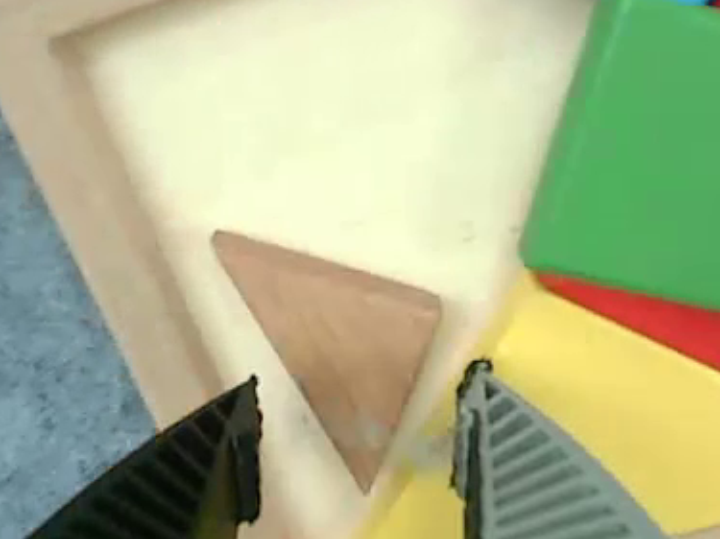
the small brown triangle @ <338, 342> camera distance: 0.130 m
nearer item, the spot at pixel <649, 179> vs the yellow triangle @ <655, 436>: The spot at pixel <649, 179>
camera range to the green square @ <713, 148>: 0.111 m
